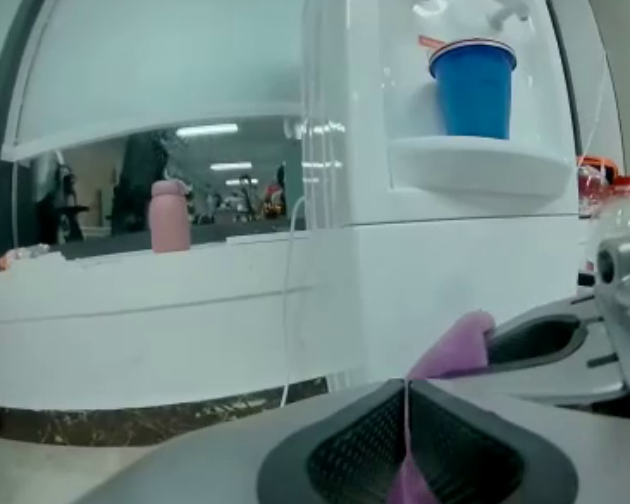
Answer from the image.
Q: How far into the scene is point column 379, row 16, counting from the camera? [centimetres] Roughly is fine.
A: 16 centimetres.
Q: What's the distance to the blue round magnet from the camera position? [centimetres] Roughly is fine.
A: No blue round magnet in view.
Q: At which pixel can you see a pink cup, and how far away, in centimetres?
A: column 167, row 214, 51 centimetres
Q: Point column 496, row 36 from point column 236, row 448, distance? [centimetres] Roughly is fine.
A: 41 centimetres.
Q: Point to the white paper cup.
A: Not in frame.
